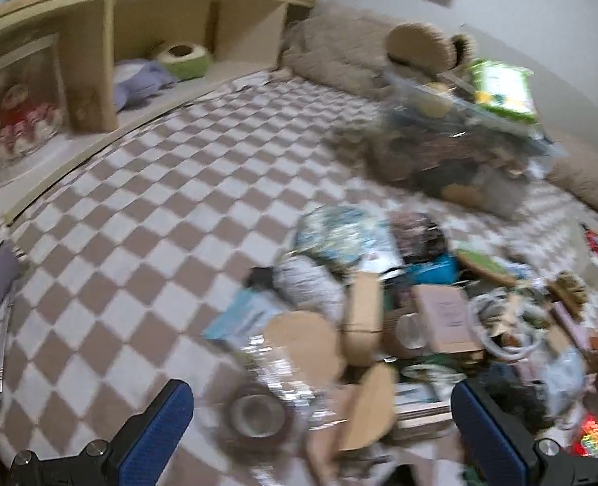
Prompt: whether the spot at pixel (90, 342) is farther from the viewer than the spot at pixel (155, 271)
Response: No.

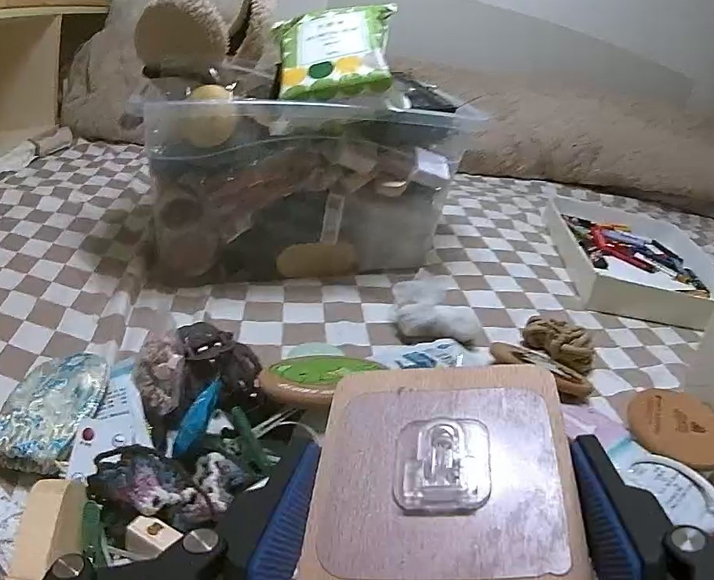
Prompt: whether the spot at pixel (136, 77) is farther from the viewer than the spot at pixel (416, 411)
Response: Yes.

